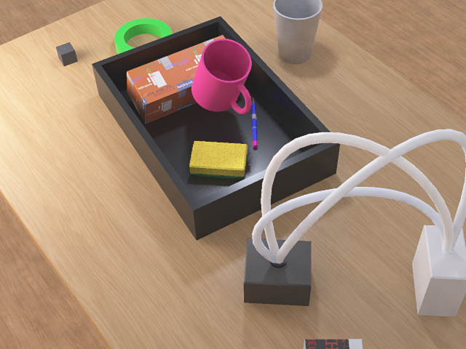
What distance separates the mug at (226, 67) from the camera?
approx. 1191 millimeters
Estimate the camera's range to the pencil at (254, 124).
approx. 1205 millimeters
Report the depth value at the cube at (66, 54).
approx. 1318 millimeters
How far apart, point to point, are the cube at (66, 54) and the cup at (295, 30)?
approx. 433 millimeters
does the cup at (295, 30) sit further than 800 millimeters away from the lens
yes
